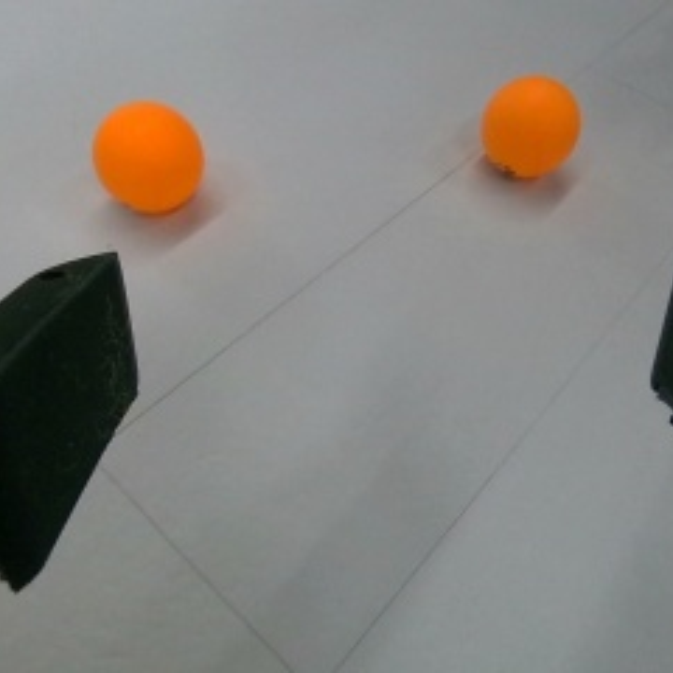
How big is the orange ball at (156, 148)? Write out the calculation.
Actual size: about 3.6 cm
Edge pixels: (114, 191), (183, 122)
Size in pixels = sqrt((183 - 114)^2 + (191 - 122)^2) = 98 px
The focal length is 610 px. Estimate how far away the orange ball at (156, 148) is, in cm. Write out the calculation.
Distance = focal length * actual size / size in pixels = 610 * 3.6 / 98 = 22.4 cm
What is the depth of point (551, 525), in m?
0.175
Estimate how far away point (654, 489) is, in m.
0.183
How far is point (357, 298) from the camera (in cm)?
22.0
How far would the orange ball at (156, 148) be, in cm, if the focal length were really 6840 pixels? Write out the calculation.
Distance = focal length * actual size / size in pixels = 6840 * 3.6 / 98 = 251.3 cm
